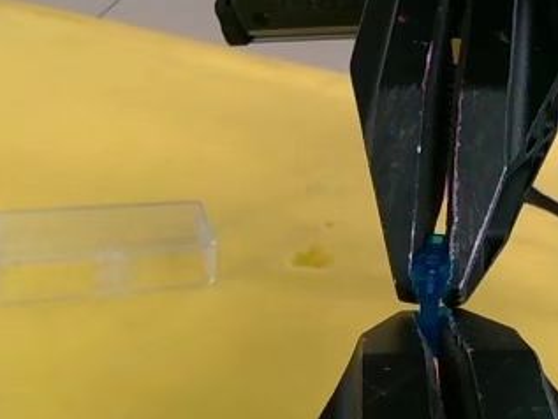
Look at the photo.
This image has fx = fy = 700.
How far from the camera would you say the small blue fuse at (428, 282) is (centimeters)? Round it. approx. 9cm
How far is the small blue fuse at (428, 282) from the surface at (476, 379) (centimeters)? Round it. approx. 2cm
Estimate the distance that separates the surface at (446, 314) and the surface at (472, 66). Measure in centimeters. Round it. approx. 4cm
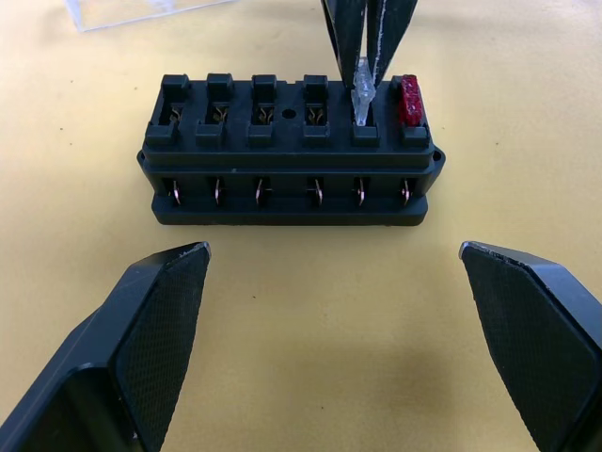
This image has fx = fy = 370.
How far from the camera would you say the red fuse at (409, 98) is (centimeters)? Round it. approx. 12cm
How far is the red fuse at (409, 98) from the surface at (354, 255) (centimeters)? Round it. approx. 6cm
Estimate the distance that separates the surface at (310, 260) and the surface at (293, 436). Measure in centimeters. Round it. approx. 5cm
